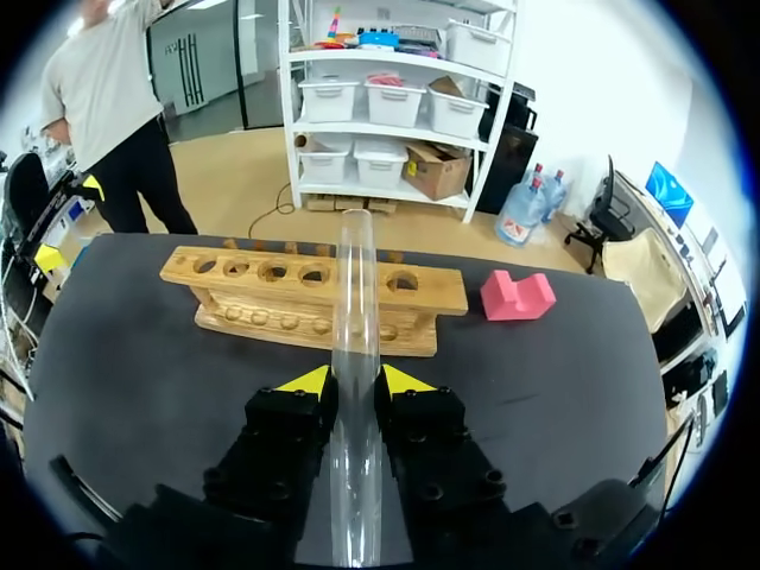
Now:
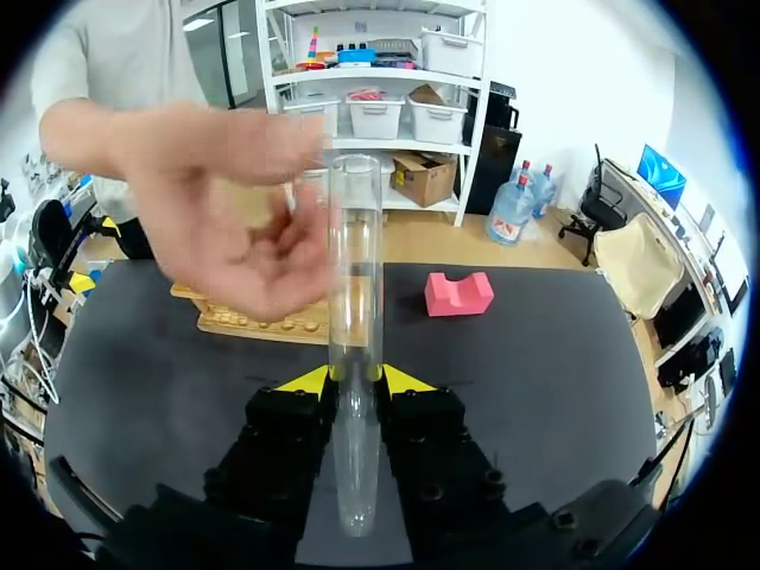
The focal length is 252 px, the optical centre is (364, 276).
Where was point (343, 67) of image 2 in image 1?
[365, 48]
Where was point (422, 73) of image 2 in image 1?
[445, 63]
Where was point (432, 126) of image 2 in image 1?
[452, 118]
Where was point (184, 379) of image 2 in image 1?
[178, 389]
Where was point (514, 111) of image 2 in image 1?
[532, 113]
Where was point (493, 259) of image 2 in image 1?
[501, 259]
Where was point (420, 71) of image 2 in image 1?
[444, 62]
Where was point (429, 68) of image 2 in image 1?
[453, 59]
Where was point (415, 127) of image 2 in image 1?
[433, 118]
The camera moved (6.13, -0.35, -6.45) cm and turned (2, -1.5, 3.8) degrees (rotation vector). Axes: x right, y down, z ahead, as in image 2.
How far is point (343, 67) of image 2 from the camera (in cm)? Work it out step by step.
Match in image 1: (365, 48)
Lens distortion: too large to triangulate
Depth by eye: about 92.8 cm
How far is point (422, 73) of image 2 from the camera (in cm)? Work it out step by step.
Match in image 1: (445, 63)
Lens distortion: too large to triangulate
Depth by eye: about 90.2 cm
